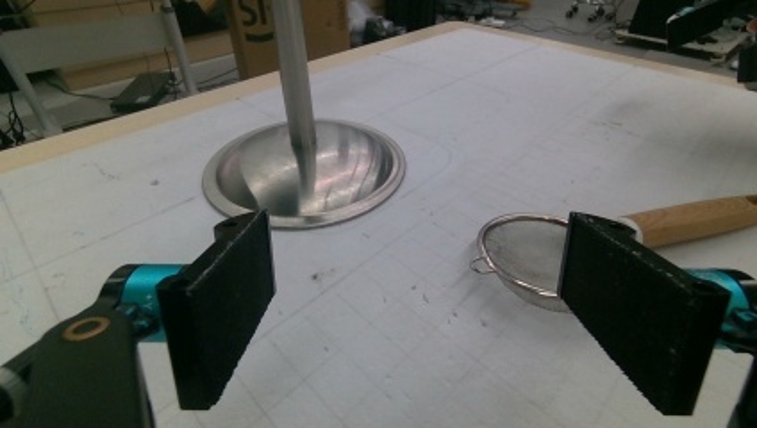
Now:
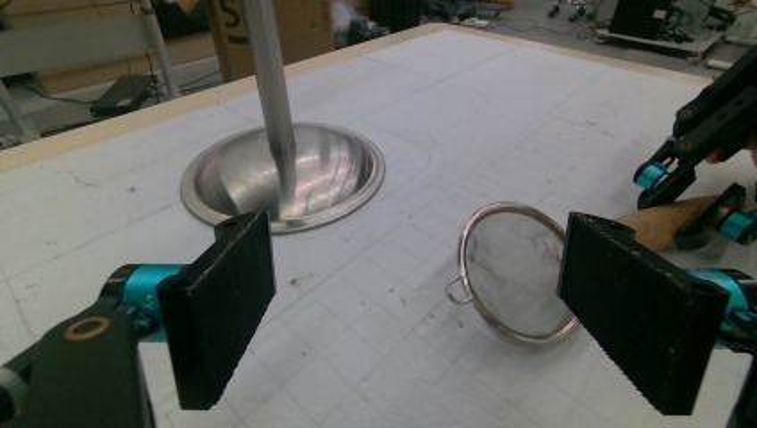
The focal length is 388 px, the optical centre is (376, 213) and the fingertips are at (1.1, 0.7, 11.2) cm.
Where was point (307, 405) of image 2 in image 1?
[330, 401]
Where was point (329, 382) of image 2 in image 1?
[351, 378]
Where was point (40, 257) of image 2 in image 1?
[67, 247]
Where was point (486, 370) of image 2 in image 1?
[511, 370]
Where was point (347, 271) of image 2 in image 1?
[368, 268]
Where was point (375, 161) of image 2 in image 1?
[396, 158]
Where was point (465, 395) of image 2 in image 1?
[489, 395]
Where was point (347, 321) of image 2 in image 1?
[369, 318]
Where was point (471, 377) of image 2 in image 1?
[495, 377]
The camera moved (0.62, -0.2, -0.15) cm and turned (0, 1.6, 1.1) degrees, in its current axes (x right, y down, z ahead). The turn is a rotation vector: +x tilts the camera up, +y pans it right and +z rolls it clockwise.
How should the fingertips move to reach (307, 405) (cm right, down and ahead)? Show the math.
In image 1: (330, 401)
Lens distortion: small
With the camera's turn undone = (330, 401) rotated by (0, -1.6, -1.1) degrees = (323, 403)
Shift in x = 323 − 307 = 16 px
Pixels from centre = 323 − 376 = -53 px
Depth = (focal length × move right − pixels from centre × move ahead) / shift = (388 × 0.62 − (-53) × (-0.15)) / 16 = (240.56 − 7.95) / 16 = 232.61 / 16 = 14.5 cm
Right of the camera = (x − centre x) × depth / focal length = (307 − 376) × 14.5 / 388 = -2.6 cm
Down from the camera = (y − centre y) × depth / focal length = (405 − 213) × 14.5 / 388 = 7.2 cm
From the fingertips = (right, down, depth) − fingertips = (-2.6, 7.2, 14.5) − (1.1, 0.7, 11.2) = (-3.7, 6.5, 3.3) cm
Between the fingers? no
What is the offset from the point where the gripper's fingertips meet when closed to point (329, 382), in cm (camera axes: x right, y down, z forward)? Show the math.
In image 1: (351, 378)
Lens distortion: small
With the camera's turn undone = (351, 378) rotated by (0, -1.6, -1.1) degrees = (343, 379)
Shift in x = 343 − 329 = 14 px
Pixels from centre = 343 − 376 = -33 px
Depth = (focal length × move right − pixels from centre × move ahead) / shift = (388 × 0.62 − (-33) × (-0.15)) / 14 = (240.56 − 4.95) / 14 = 235.61 / 14 = 16.8 cm
Right of the camera = (x − centre x) × depth / focal length = (329 − 376) × 16.8 / 388 = -2.0 cm
Down from the camera = (y − centre y) × depth / focal length = (382 − 213) × 16.8 / 388 = 7.3 cm
From the fingertips = (right, down, depth) − fingertips = (-2.0, 7.3, 16.8) − (1.1, 0.7, 11.2) = (-3.1, 6.6, 5.6) cm
Between the fingers? no
